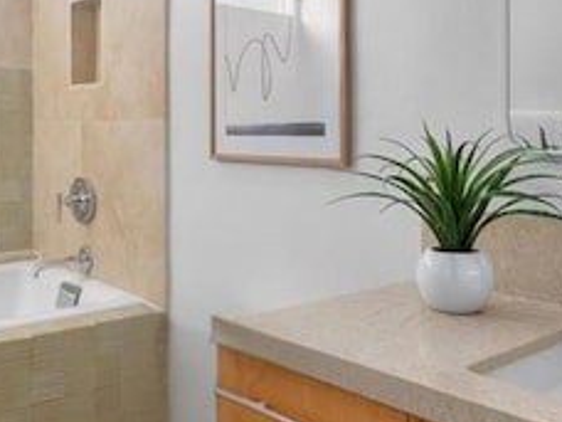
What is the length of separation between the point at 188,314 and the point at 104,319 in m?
0.27

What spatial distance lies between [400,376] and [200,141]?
1412 millimetres

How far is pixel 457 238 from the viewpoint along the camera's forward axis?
4.64 ft

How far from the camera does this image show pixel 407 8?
1.68 metres

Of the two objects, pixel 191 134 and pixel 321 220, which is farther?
pixel 191 134

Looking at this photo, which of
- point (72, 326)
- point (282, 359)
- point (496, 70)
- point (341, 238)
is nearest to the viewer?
point (282, 359)

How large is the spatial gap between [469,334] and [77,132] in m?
2.12

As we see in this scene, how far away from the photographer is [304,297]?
2049mm

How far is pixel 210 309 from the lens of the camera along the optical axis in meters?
2.37

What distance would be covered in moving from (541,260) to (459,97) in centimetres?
38

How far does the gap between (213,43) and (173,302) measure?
88cm

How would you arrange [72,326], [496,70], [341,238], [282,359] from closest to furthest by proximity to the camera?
[282,359], [496,70], [341,238], [72,326]

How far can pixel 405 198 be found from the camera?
170 cm

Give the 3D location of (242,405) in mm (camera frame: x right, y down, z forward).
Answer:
(-69, 338, 1364)

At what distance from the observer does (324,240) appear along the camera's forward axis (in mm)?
1958

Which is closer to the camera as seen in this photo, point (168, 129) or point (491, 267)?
point (491, 267)

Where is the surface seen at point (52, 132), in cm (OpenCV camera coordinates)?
(-99, -35, 318)

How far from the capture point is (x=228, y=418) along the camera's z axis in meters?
1.41

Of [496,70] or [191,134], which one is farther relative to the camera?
[191,134]

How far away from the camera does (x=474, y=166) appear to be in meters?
1.58

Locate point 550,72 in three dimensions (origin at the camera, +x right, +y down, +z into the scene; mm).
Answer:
(529, -275, 1447)

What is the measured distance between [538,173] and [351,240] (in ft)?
1.75

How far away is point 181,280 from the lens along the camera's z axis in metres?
2.49
